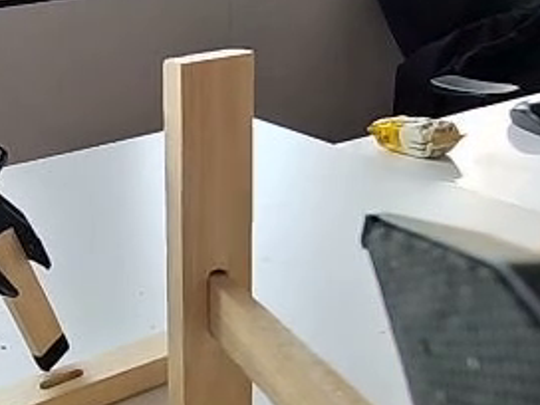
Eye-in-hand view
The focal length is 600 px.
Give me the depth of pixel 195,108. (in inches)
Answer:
9.8 in
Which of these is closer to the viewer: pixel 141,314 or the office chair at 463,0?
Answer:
pixel 141,314
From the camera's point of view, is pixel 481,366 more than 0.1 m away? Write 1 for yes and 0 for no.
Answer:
0
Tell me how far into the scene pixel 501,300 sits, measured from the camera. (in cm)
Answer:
7.4 cm
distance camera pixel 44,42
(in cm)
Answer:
140.6 cm
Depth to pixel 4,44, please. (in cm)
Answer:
135.8 cm
